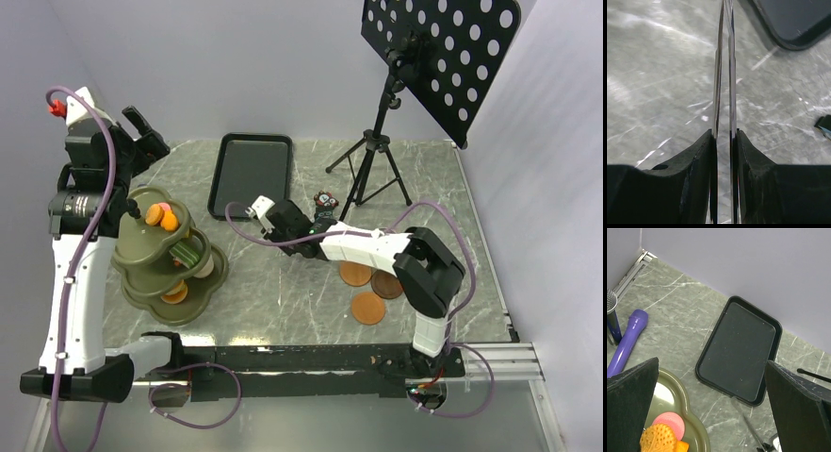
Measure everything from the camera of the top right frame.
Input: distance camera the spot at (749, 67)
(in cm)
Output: 20.7 cm.
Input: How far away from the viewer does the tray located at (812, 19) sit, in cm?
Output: 20.9 cm.
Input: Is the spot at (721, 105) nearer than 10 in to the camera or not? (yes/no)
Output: Yes.
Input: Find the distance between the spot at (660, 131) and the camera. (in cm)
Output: 20.3 cm.
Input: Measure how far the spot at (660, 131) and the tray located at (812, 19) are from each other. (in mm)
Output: 218 mm.
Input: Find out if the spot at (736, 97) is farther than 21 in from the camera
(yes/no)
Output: No.
